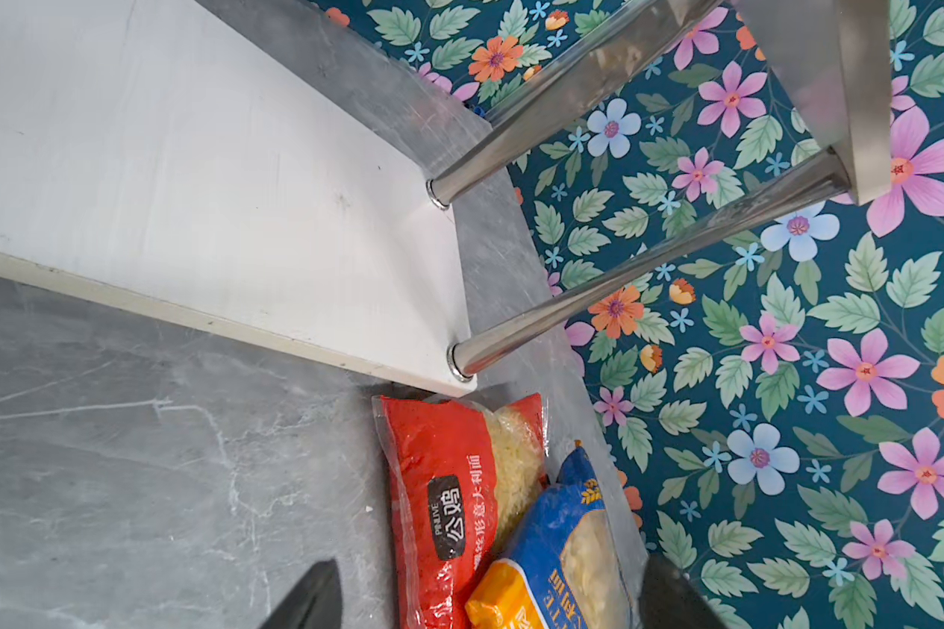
Quick one: depth of the yellow pasta pack near column 548, row 609? [millimetres] 363 mm
What side-to-side motion aligns the claw with the yellow pasta pack near column 548, row 609? [millimetres] Right: 41 mm
my fingertips and the red macaroni bag near column 463, row 454: how far apart? [millimetres] 284 mm
Vertically, in the gripper's view, how far is the yellow pasta pack near column 548, row 609 from the jaws' center line? [millimetres] Down: 261 mm
